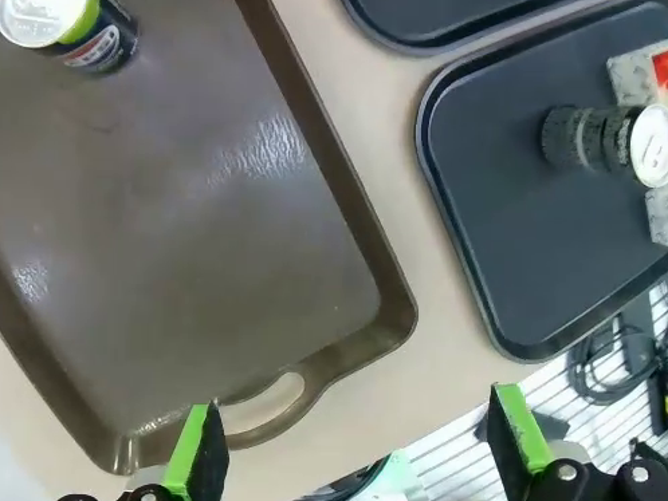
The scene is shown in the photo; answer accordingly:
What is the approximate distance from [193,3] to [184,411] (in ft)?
1.009

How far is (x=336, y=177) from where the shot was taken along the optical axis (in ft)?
1.108

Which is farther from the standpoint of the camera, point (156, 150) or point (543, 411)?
point (543, 411)

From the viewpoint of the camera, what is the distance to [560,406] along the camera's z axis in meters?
0.622

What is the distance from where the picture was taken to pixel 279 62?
0.312 meters

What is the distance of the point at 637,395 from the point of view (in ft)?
2.159

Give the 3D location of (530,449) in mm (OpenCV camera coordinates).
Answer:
(45, 45, 99)

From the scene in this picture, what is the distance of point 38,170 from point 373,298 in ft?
0.877

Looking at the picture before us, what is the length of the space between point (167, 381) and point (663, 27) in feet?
1.794

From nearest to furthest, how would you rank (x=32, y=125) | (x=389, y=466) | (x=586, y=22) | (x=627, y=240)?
(x=32, y=125)
(x=586, y=22)
(x=627, y=240)
(x=389, y=466)

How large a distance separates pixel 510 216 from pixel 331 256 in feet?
0.481

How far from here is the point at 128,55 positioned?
28.3 cm

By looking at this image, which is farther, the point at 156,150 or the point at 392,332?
the point at 392,332

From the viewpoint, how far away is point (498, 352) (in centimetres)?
40.1

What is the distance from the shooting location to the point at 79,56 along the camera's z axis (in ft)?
0.741

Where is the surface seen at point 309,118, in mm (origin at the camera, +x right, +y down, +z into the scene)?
(-17, -90, 324)

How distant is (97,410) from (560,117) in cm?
43.1

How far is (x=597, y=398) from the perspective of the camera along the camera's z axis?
24.55 inches

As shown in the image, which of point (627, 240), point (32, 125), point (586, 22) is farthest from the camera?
point (627, 240)

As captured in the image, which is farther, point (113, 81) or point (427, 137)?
point (427, 137)

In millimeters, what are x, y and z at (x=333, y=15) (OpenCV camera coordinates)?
(0, -164, 313)

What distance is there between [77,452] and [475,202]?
39.3 cm

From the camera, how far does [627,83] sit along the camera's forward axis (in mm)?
343
